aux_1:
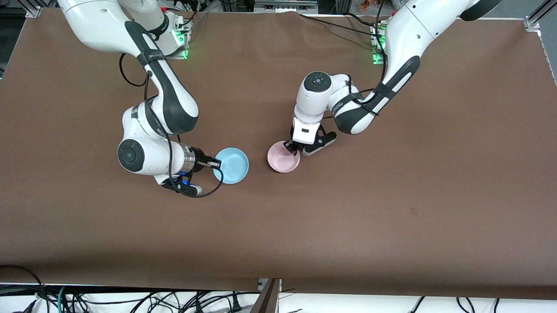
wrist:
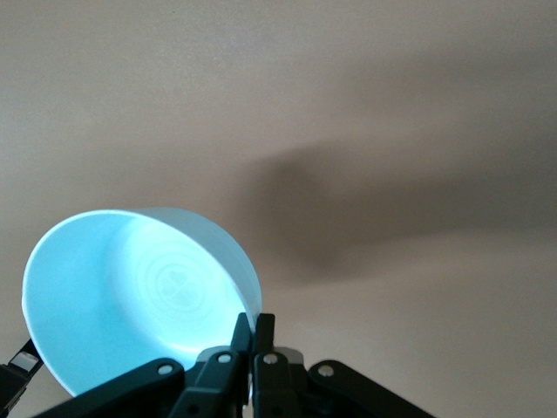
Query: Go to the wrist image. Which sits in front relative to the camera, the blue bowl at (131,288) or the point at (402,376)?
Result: blue bowl at (131,288)
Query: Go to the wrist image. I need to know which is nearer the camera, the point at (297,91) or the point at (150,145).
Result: point at (297,91)
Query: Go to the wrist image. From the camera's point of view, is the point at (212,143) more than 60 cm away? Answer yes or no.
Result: no
